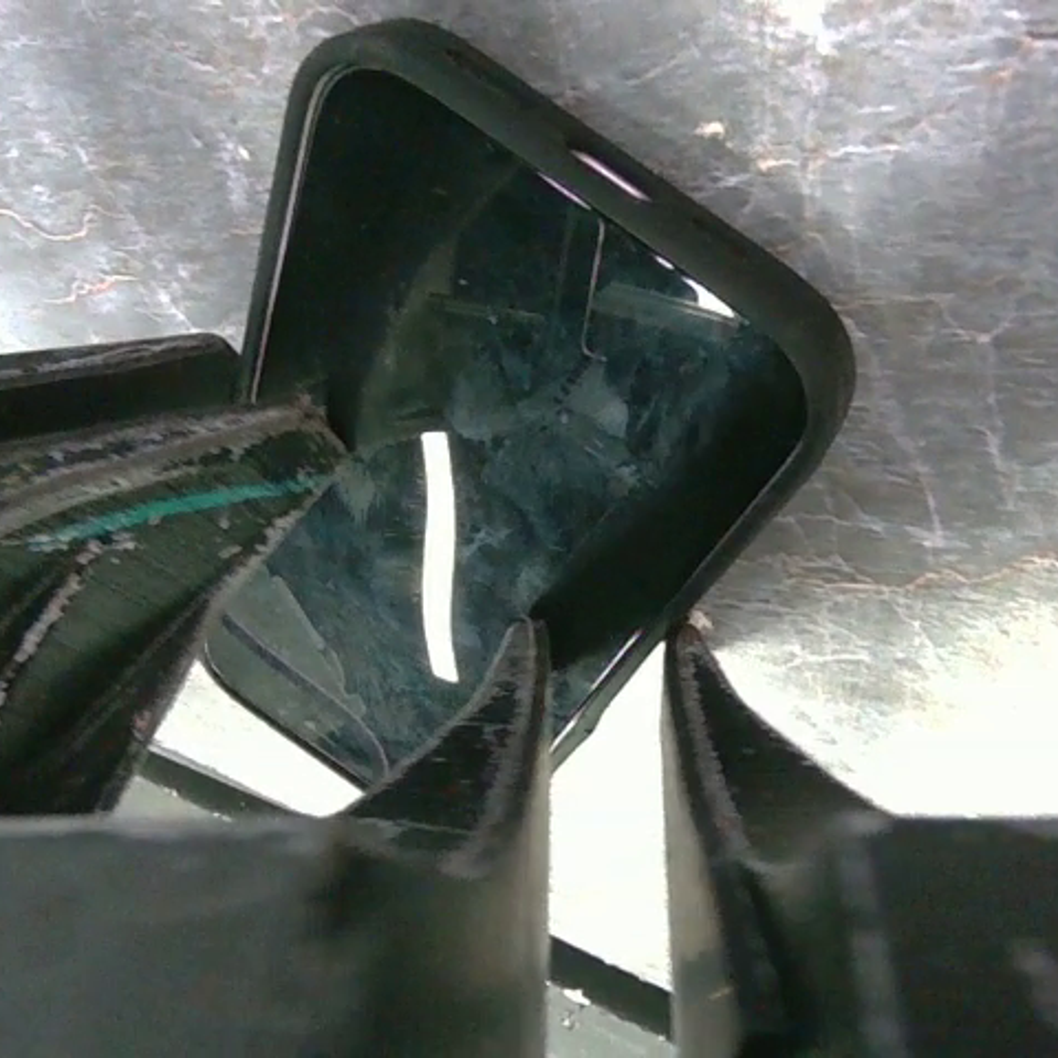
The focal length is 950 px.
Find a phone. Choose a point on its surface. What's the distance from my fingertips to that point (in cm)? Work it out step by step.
Where the fingertips would meet: at (610, 643), depth: about 14.9 cm
Phone: at (571, 364), depth: about 11.5 cm
Ahead = object depth - fingertip depth = 11.5 - 14.9 = -3.4 cm
Right of the fingertips: about -0.4 cm
Down from the fingertips: about -3.8 cm
Distance = sqrt(ahead^2 + right^2 + down^2) = sqrt((-3.4)^2 + (-0.4)^2 + (-3.8)^2) = 5.1 cm
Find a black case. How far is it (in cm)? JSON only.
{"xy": [411, 49], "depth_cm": 10.4}
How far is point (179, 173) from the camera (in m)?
0.140
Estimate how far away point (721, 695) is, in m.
0.110
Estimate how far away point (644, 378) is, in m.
0.112
